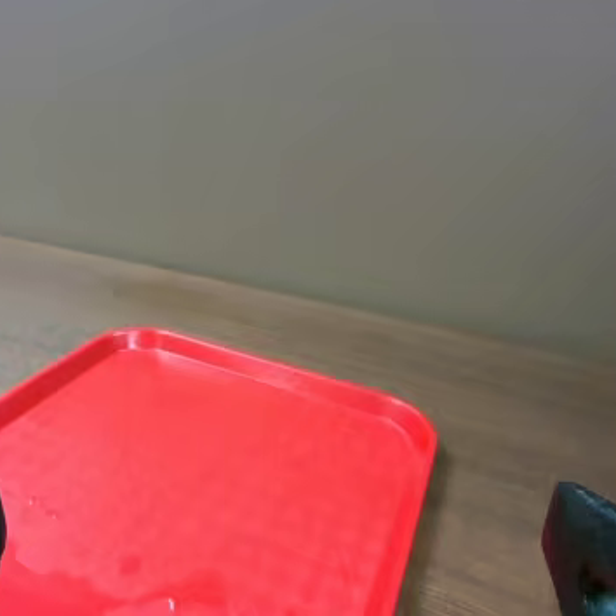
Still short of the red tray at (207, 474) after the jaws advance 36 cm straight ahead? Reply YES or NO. NO.
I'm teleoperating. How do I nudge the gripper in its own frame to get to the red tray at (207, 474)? 0.046 m left, 0.188 m down and 0.220 m forward.
